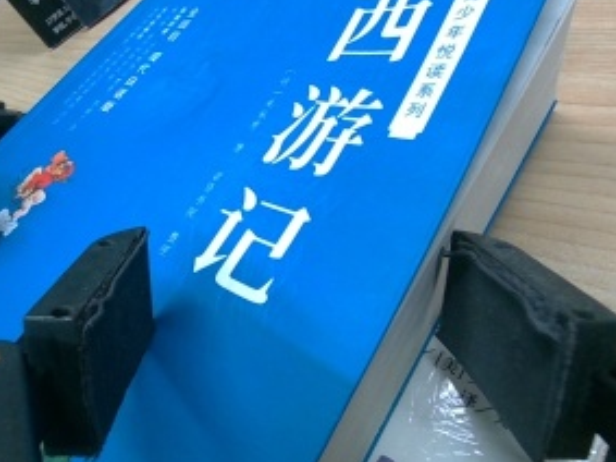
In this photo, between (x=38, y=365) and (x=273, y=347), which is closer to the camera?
(x=38, y=365)

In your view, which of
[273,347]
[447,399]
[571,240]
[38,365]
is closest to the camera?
[38,365]

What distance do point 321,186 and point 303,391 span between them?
1.81 inches

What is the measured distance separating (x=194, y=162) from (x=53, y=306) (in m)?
0.068

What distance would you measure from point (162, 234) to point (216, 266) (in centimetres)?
1.8

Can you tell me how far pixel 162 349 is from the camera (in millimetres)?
81

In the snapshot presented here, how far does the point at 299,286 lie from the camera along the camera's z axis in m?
0.090

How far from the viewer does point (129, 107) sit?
14.9 cm

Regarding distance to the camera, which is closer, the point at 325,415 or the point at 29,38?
the point at 325,415

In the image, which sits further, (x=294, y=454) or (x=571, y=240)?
(x=571, y=240)

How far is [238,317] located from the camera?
0.296ft

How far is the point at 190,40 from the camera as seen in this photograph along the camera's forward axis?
0.517 feet

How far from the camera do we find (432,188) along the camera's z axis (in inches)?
3.51

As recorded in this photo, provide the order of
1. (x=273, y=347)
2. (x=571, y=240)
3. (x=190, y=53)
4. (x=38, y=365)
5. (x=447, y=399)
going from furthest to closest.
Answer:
(x=190, y=53) → (x=571, y=240) → (x=447, y=399) → (x=273, y=347) → (x=38, y=365)

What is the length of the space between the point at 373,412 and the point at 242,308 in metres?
0.032

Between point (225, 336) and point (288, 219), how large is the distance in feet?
0.090

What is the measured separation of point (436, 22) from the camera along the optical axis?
112mm

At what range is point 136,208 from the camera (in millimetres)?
107

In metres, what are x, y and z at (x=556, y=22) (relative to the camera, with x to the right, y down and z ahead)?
(0.057, -0.049, 0.117)

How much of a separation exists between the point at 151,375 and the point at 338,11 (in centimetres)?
10.5

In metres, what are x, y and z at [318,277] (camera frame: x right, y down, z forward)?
(0.002, 0.009, 0.089)

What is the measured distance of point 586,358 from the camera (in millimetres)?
65

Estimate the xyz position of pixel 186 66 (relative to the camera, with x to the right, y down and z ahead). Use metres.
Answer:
(-0.040, -0.053, 0.150)
